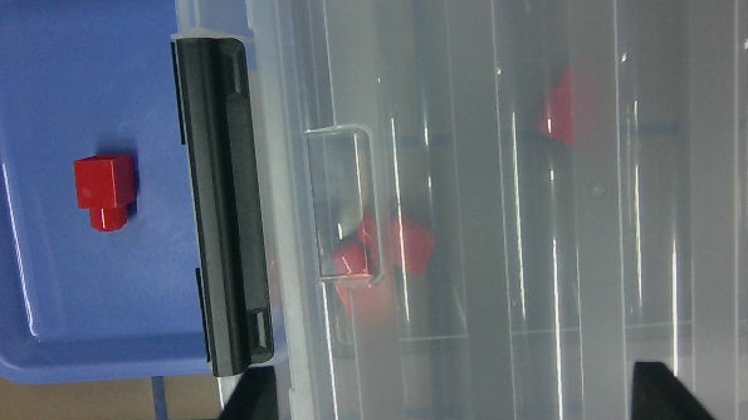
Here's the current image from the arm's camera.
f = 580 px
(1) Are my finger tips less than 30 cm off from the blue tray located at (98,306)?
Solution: No
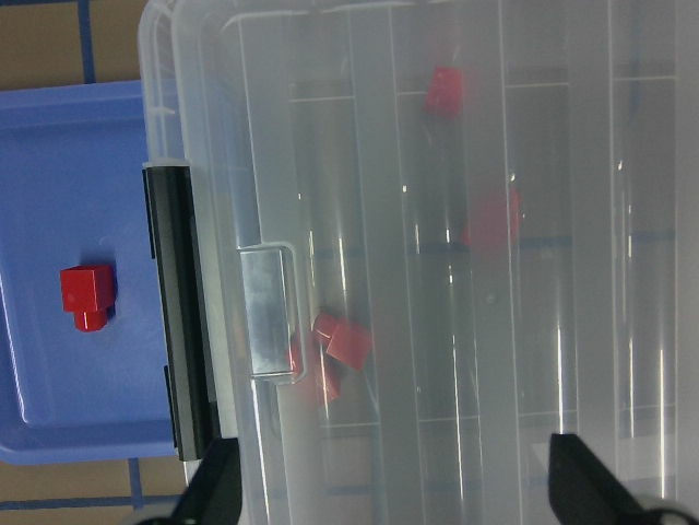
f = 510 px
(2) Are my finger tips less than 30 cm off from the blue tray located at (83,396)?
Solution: No
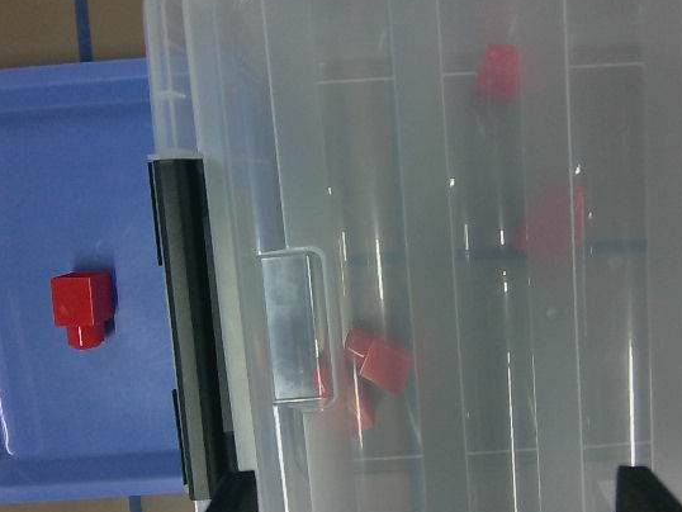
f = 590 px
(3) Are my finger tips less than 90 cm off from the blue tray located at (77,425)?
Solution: Yes
